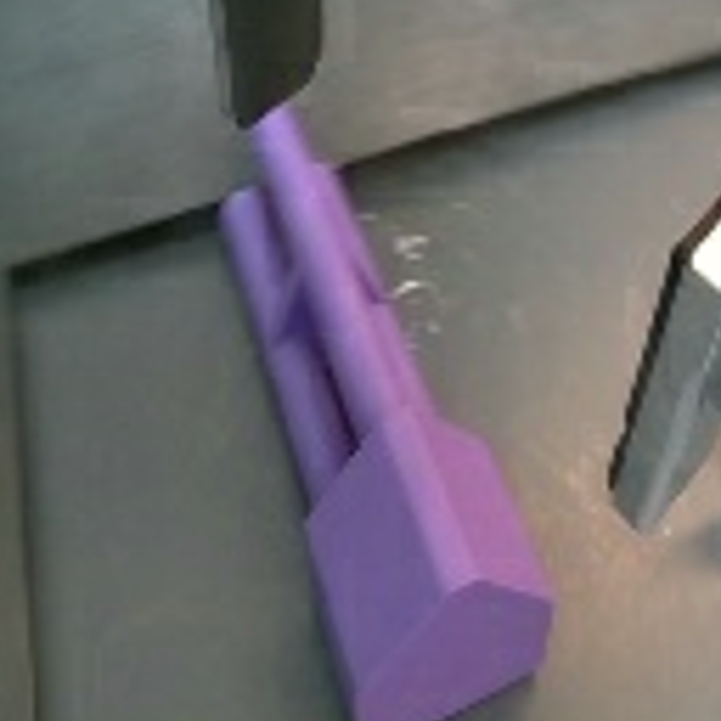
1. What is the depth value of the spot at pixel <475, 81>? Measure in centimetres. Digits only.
32.5
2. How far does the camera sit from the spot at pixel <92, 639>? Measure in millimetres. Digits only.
245
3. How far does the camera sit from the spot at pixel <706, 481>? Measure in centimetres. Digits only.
26.2
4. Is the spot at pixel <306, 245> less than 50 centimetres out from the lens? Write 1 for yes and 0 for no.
1
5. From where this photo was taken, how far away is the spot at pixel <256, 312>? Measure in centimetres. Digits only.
28.3
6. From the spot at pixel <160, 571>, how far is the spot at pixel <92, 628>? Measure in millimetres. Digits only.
22
